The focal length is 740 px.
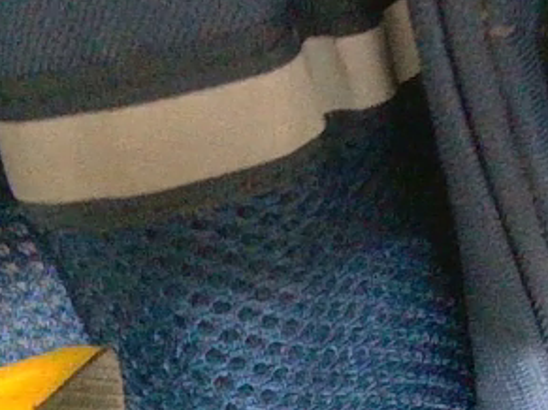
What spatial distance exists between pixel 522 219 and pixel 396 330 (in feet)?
0.08

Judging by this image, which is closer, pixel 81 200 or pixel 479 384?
pixel 81 200

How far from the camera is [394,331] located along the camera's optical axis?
11.0 cm

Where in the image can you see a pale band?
(185,126)

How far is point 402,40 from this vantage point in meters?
0.10

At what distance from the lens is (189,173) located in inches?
3.59

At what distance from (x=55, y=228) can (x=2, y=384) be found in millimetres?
20

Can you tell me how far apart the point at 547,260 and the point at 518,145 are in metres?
0.02

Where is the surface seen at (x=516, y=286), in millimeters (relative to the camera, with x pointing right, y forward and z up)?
(37, 111, -12)

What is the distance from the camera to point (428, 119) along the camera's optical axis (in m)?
0.11

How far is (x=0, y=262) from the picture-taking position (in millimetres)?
112

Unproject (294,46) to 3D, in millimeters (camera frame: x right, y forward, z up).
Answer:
(3, 91, 20)

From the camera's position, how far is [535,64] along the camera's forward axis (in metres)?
0.11

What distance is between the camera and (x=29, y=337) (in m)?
0.12

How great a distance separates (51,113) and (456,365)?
73 millimetres

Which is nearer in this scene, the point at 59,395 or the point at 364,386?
the point at 59,395

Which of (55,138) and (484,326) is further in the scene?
(484,326)

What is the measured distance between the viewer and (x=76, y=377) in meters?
0.09
